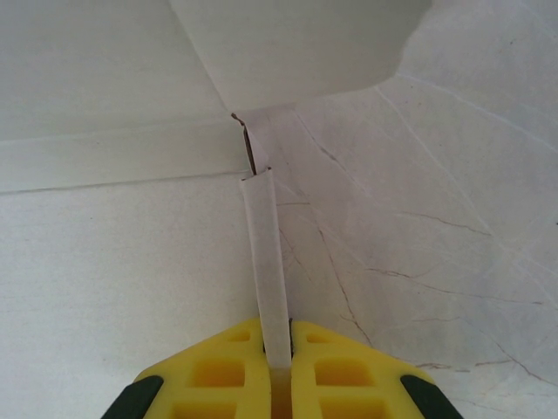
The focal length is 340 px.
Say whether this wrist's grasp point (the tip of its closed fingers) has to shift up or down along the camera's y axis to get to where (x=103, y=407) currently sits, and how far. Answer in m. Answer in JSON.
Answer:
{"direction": "down", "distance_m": 0.025}

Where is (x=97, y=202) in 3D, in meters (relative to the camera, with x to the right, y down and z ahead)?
(-0.050, -0.002, 0.095)

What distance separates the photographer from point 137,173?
94mm

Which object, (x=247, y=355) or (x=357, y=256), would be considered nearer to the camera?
(x=247, y=355)

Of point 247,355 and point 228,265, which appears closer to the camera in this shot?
point 247,355

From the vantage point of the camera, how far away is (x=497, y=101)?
0.277 ft

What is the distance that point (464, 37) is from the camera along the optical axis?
8.3 cm

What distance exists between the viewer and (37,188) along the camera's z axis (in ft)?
0.314

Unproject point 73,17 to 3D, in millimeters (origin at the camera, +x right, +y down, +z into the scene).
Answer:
(-53, -50, 89)

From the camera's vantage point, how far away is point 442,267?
9.1 cm

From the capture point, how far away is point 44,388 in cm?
10.4

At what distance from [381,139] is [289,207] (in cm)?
2.9

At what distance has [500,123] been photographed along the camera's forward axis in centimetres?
8.5

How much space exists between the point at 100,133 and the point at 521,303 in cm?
12.3

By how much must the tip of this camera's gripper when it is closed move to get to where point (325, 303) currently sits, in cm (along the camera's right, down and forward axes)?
(1.3, -1.0, 0.2)

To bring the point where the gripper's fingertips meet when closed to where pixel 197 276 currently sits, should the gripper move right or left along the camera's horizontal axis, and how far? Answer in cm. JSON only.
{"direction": "left", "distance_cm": 2.3}

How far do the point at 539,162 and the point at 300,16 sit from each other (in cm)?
7.1

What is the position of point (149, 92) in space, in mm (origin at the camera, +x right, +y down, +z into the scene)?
(-33, -31, 90)

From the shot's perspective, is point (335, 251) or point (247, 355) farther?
point (335, 251)

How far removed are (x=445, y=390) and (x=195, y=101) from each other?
0.346 ft

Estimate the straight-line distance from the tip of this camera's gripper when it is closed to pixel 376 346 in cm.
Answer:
2.7

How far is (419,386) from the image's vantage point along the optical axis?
0.058 m

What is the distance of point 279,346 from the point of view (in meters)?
0.073

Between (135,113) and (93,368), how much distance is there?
0.250 feet

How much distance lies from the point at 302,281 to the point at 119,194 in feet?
0.185
